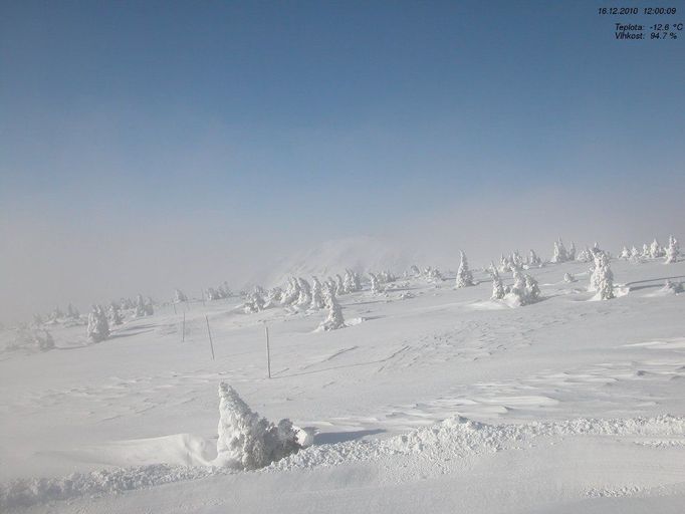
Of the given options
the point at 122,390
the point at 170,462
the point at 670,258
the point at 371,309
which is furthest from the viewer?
the point at 670,258

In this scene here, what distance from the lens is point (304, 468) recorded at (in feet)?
23.0

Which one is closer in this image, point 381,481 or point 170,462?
point 381,481

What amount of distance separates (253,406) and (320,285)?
55.5 m

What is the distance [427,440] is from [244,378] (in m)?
20.1

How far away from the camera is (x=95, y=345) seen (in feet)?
187

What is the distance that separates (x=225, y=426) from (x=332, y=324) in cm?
3581

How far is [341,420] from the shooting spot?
12055mm

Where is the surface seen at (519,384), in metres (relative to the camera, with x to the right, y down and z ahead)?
(6.02, 4.35, 14.16)

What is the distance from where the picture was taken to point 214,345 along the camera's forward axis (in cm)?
4316

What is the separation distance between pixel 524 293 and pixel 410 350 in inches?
788

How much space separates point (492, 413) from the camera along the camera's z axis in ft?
35.1

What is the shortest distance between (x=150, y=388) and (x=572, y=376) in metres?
23.9

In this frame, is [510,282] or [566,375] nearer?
[566,375]

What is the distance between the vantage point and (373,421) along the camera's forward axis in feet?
37.0

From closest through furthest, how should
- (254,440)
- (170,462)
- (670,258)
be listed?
(254,440), (170,462), (670,258)

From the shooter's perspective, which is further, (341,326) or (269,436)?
(341,326)

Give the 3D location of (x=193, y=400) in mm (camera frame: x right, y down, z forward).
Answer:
(-7328, 7031, 20500)

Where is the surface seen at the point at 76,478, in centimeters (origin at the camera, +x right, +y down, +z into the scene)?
(-441, 368, 693)

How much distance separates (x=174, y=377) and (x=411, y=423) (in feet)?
76.6

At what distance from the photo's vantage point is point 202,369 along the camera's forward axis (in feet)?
101

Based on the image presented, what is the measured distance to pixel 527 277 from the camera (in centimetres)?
4209

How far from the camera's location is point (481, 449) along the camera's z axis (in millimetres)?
7023
